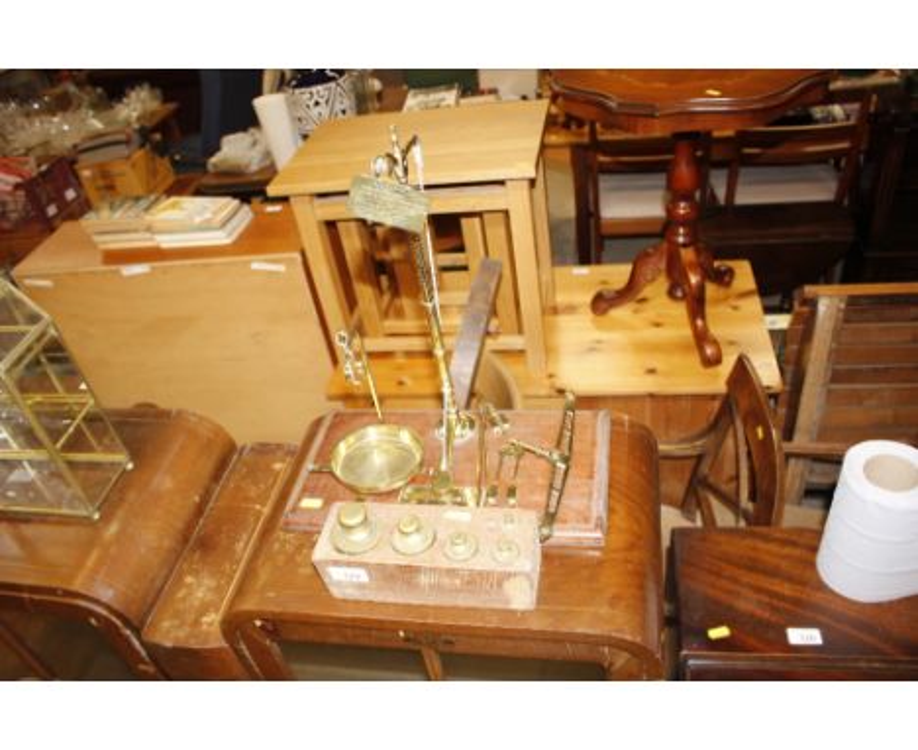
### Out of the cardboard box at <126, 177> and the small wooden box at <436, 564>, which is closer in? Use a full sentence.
In this photo, of the cardboard box at <126, 177> and the small wooden box at <436, 564>, the one closer to the camera is the small wooden box.

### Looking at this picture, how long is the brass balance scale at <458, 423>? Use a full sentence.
Tip to tip, the brass balance scale at <458, 423> measures about 0.46 m.

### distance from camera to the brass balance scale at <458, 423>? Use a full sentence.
The picture puts the brass balance scale at <458, 423> at a depth of 1.29 m.

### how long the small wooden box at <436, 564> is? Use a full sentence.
The object referred to as the small wooden box at <436, 564> is roughly 0.24 m long.

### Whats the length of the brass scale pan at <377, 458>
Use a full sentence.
The longest side of the brass scale pan at <377, 458> is approximately 0.13 m.

